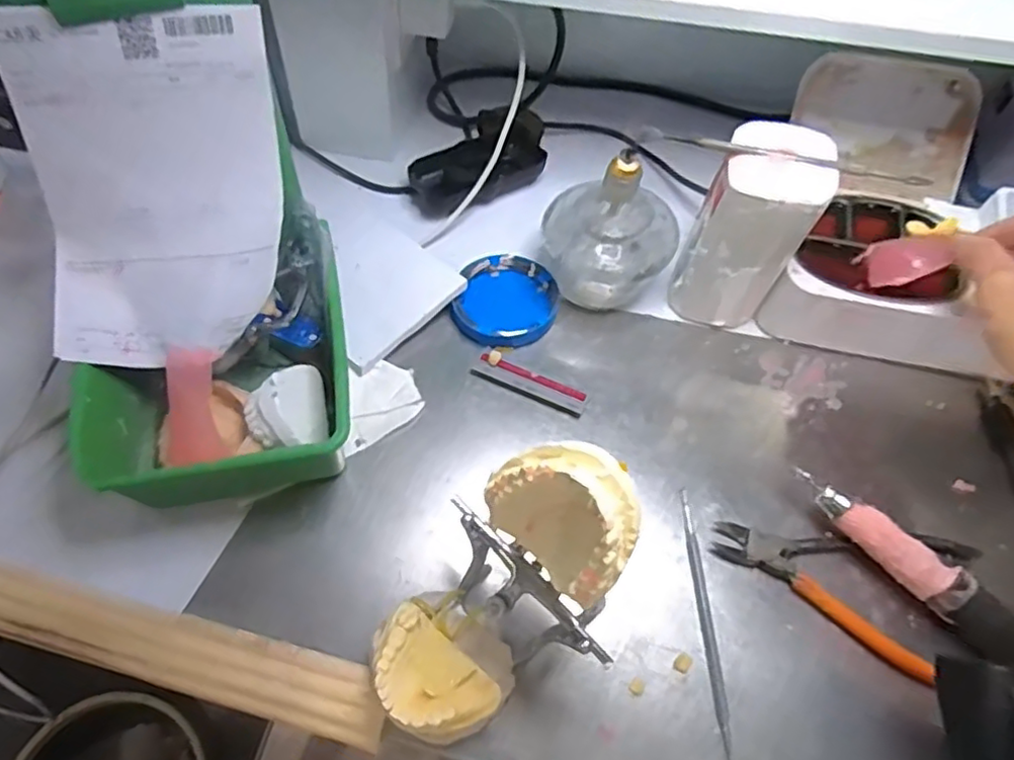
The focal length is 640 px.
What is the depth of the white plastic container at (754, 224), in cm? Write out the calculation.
Opposite edges: (800, 126), (712, 325)
True size: about 14.7 cm
Size in pixels = sqrt((800 - 712)^2 + (325 - 126)^2) = 218 px
Depth = focal length * true size / size in pixels = 640 * 14.7 / 218 = 43.2 cm
